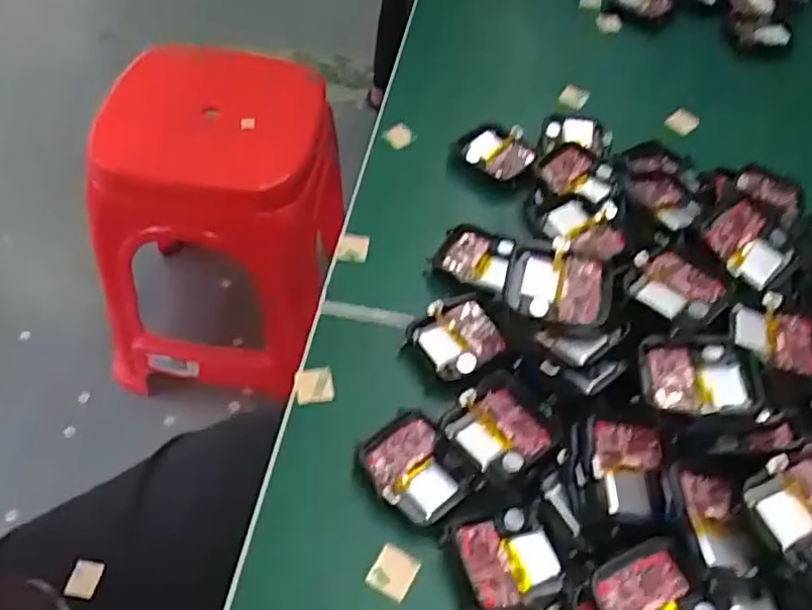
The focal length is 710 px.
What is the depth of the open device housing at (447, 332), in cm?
31.7
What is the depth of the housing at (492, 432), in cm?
28.2
